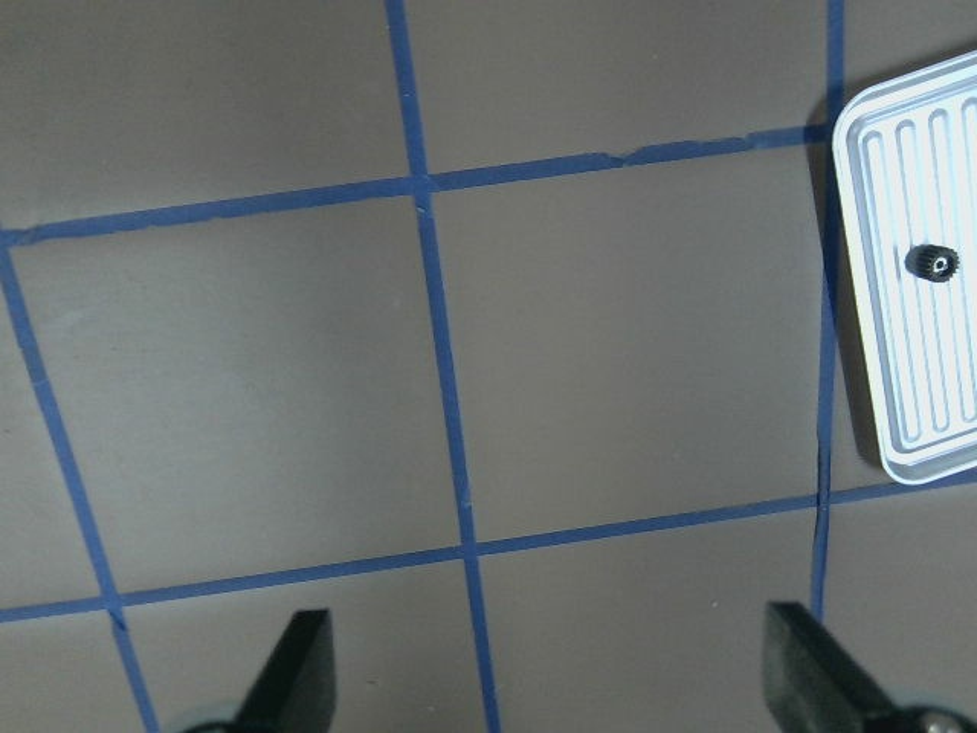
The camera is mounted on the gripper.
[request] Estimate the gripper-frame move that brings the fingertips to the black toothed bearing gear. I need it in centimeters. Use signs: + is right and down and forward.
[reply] 25.2, -9.0, 27.5
